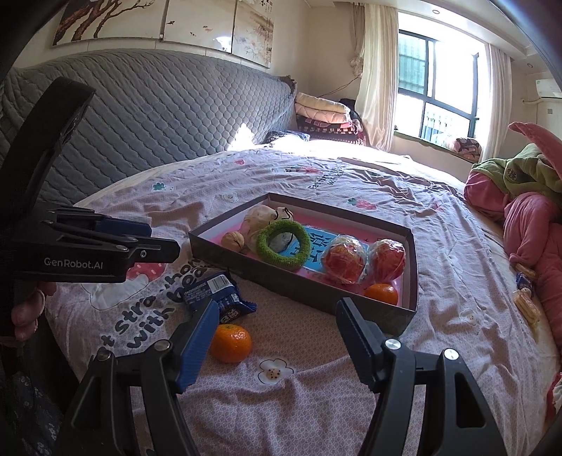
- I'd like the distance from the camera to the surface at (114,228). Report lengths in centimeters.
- about 15 cm
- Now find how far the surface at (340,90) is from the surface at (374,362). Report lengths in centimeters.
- about 301 cm
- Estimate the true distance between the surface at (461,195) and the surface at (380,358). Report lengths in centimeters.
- about 103 cm
